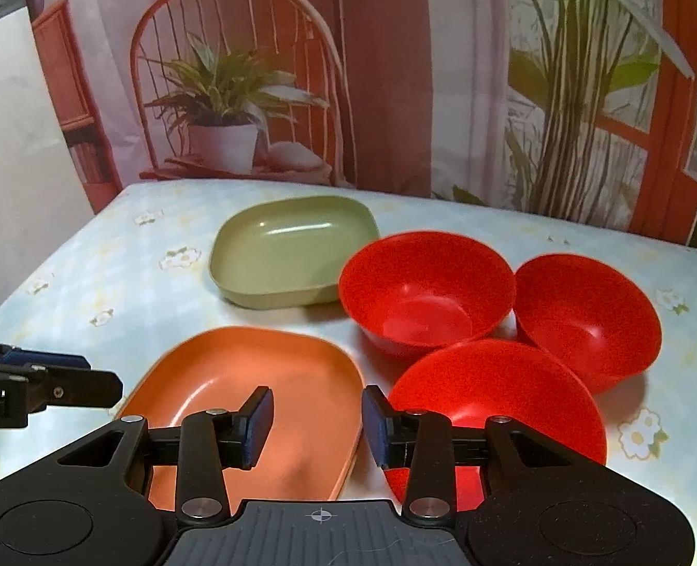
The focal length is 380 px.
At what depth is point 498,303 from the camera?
0.24 meters

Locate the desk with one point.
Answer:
[687,273]

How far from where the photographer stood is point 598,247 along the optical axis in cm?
36.2

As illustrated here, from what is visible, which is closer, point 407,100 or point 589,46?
point 589,46

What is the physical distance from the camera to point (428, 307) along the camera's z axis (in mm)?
295

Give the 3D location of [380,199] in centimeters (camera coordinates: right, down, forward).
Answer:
(3.9, -10.1, 45.9)

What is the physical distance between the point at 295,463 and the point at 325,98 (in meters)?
0.46

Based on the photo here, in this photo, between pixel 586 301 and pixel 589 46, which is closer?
pixel 586 301

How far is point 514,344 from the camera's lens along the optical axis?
20.4cm

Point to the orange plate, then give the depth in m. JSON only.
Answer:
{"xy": [300, 399], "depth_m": 0.224}

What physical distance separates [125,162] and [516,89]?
0.75 m

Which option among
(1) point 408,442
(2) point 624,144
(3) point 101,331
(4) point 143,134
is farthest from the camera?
(4) point 143,134

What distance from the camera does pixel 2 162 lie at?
701 millimetres

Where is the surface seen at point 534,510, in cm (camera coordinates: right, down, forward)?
(3.2, 3.7, 5.1)

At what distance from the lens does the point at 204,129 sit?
589mm

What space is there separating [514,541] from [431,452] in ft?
0.10

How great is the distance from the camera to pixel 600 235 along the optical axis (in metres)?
0.38

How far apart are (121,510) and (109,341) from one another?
0.998 ft

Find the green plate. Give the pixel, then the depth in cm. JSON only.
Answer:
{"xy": [294, 258], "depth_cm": 36.5}

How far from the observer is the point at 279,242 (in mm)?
383
